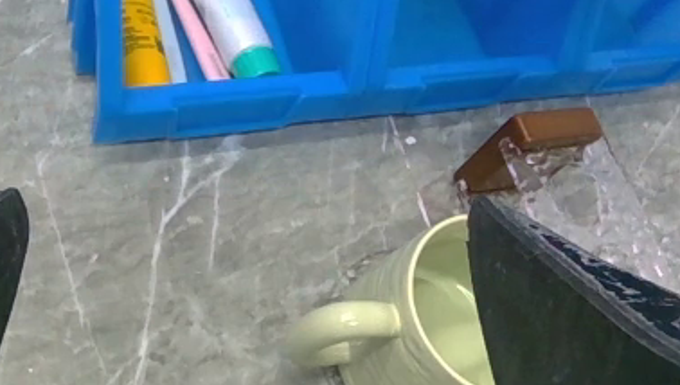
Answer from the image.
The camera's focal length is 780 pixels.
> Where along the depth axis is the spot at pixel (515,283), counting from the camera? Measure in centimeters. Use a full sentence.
From the viewpoint of this photo, the spot at pixel (515,283) is 12.3 cm away.
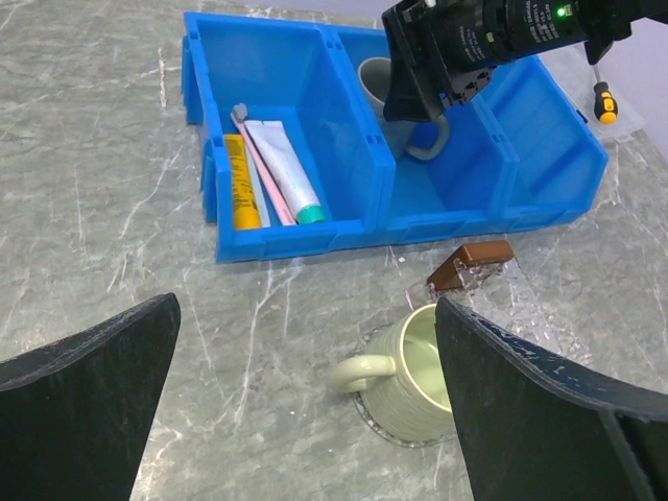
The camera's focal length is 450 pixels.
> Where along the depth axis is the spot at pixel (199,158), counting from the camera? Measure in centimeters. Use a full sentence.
From the viewpoint of this photo, the spot at pixel (199,158) is 49.5 cm away.
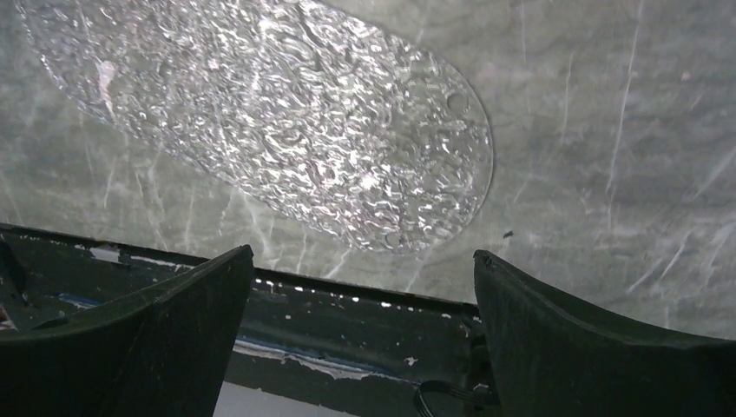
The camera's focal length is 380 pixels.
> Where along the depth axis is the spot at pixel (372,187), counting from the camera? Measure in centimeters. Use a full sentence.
From the viewpoint of this photo, the spot at pixel (372,187) is 21.0 cm away.
